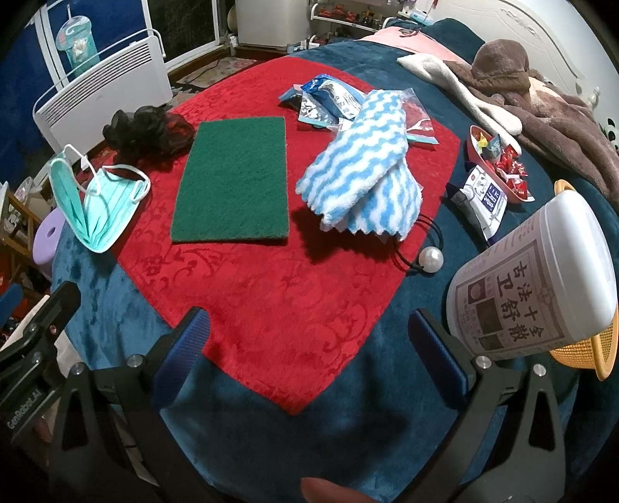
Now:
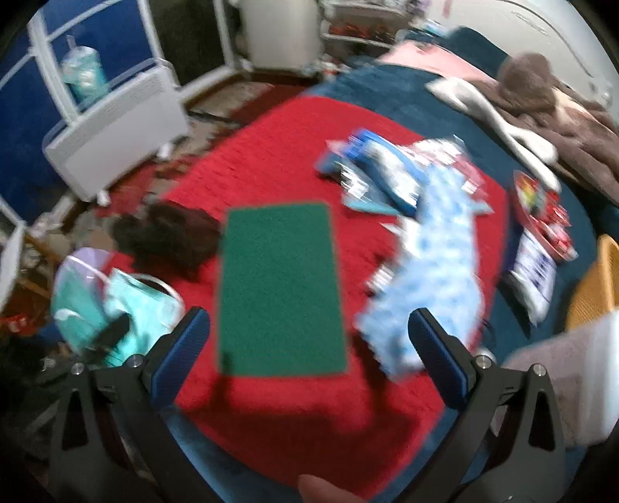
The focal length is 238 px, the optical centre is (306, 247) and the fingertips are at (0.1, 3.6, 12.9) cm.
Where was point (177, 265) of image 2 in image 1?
[154, 158]
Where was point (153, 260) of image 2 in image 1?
[134, 155]
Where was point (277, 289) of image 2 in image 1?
[232, 176]
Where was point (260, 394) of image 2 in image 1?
[205, 254]
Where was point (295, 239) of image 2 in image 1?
[253, 139]
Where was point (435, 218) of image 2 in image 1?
[367, 115]
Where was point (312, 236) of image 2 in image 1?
[267, 137]
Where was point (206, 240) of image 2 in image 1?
[180, 135]
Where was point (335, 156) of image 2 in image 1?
[297, 91]
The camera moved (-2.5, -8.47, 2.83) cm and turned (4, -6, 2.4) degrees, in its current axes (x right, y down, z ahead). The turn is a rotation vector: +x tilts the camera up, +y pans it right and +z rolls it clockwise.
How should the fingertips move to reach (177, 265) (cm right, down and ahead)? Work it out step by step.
Same point in image 1: (154, 158)
Lens distortion: too large to triangulate
Depth ~ 19.6 cm
Right of the camera ~ -11.8 cm
Down from the camera ~ 1.7 cm
From the fingertips = (right, down, depth) - fingertips = (-11.8, 1.7, 19.6) - (0.1, 3.6, 12.9) = (-11.9, -1.9, 6.7) cm
Between the fingers? no
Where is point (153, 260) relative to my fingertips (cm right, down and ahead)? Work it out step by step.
Same point in image 1: (134, 155)
Lens distortion: too large to triangulate
Depth ~ 17.9 cm
Right of the camera ~ -13.4 cm
Down from the camera ~ 1.2 cm
From the fingertips = (right, down, depth) - fingertips = (-13.4, 1.2, 17.9) - (0.1, 3.6, 12.9) = (-13.5, -2.4, 5.0) cm
Between the fingers? no
